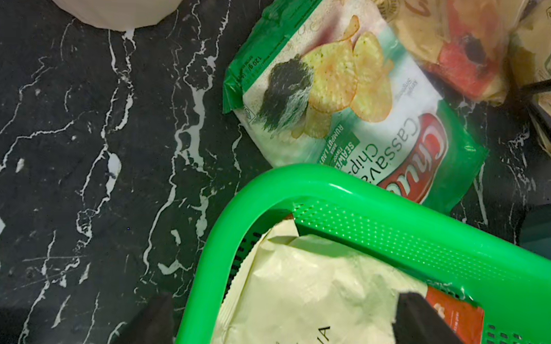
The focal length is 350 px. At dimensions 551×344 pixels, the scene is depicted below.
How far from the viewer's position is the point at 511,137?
45.6 cm

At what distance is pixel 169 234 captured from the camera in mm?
271

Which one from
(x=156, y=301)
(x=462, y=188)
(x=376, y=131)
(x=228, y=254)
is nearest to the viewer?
(x=156, y=301)

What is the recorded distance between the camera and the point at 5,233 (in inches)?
9.10

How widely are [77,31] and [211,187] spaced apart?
146 millimetres

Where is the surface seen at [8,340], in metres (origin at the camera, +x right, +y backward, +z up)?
(-0.160, -0.233, -0.093)

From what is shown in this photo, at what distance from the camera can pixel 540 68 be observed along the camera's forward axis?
1.459 ft

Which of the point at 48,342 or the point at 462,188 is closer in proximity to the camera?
the point at 48,342

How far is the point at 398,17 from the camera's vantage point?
34.1 cm

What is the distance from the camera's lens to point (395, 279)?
0.33 meters

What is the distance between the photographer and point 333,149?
1.014 ft

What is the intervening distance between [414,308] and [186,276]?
0.21 m

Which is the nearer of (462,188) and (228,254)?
(228,254)

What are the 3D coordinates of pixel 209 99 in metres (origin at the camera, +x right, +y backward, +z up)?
(-0.054, -0.285, 0.058)

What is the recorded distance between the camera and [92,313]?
0.824ft

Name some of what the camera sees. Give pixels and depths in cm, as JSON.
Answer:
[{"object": "cream-and-orange crinkly bag", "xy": [304, 328], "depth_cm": 27.5}]

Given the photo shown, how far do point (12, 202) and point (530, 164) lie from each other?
57.5cm

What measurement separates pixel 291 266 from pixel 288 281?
1.0cm
